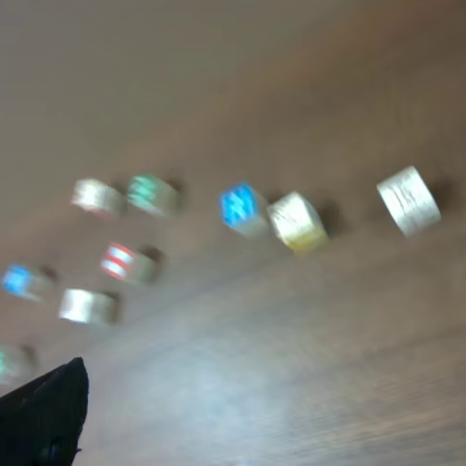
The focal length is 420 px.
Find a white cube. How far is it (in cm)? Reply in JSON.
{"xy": [404, 192], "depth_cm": 30.1}
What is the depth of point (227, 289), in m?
0.383
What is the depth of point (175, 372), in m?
0.379
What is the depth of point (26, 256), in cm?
56.4
